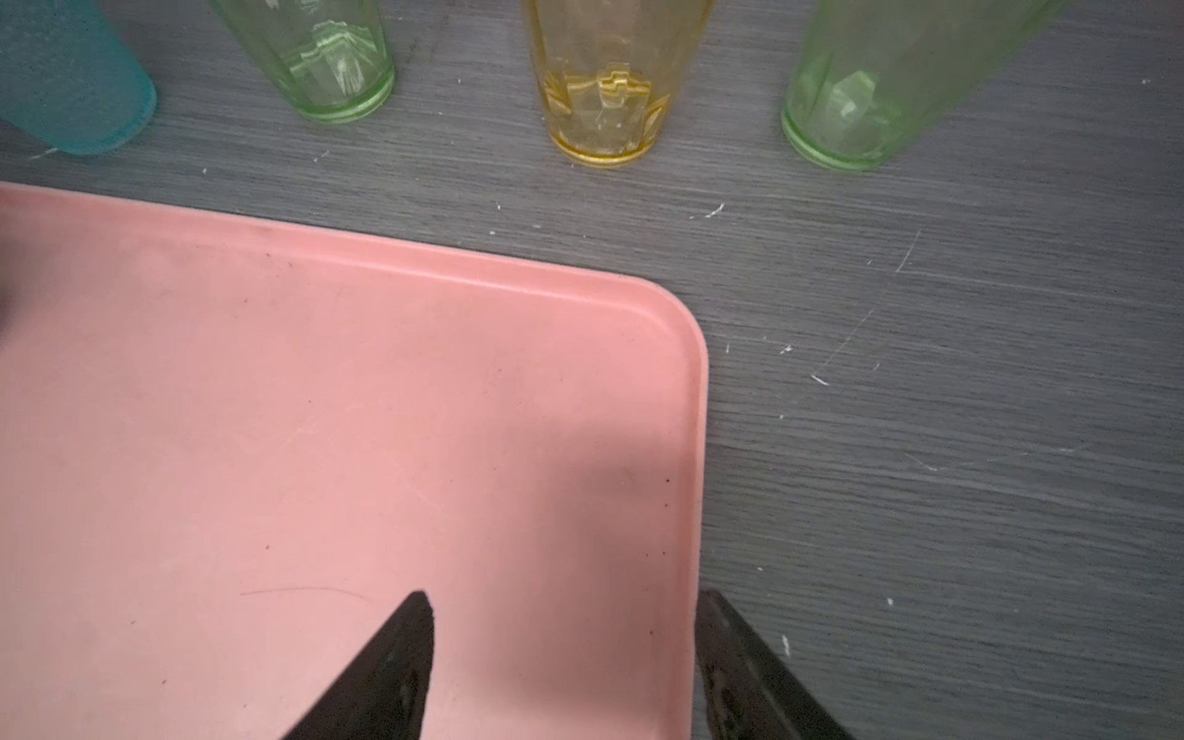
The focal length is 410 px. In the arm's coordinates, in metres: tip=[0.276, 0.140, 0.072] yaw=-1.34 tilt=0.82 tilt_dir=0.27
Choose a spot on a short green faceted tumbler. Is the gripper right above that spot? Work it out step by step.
Short green faceted tumbler: at (894, 57)
Spot straight below the gripper: (572, 580)
Gap right in the picture: about 0.127 m
Gap up in the picture: about 0.173 m
Picture right, in the arm's axes = (cos(yaw), sin(yaw)) = (cos(-1.34), sin(-1.34)) = (0.229, -0.973)
Picture up, in the arm's axes = (-sin(yaw), cos(yaw)) = (0.973, 0.229)
Move = gap right * picture right + gap up * picture up = 0.127 * (0.229, -0.973) + 0.173 * (0.973, 0.229) = (0.197, -0.084) m
Goal = tip + move = (0.276, 0.140) + (0.197, -0.084) = (0.473, 0.056) m
Distance to move = sqrt(0.197^2 + (-0.084)^2) = 0.214 m
Lined up (within 0.02 m)? 0.214 >= 0.02, so no
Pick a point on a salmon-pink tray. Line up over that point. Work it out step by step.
Salmon-pink tray: at (310, 422)
Spot straight below the gripper: (572, 580)
Gap right in the picture: about -0.105 m
Gap up in the picture: about 0.056 m
Picture right, in the arm's axes = (cos(yaw), sin(yaw)) = (cos(-1.34), sin(-1.34)) = (0.229, -0.973)
Picture up, in the arm's axes = (-sin(yaw), cos(yaw)) = (0.973, 0.229)
Move = gap right * picture right + gap up * picture up = -0.105 * (0.229, -0.973) + 0.056 * (0.973, 0.229) = (0.030, 0.115) m
Goal = tip + move = (0.276, 0.140) + (0.030, 0.115) = (0.306, 0.255) m
Distance to move = sqrt(0.030^2 + 0.115^2) = 0.119 m
Lined up to begin with (within 0.02 m)? 0.119 >= 0.02, so no
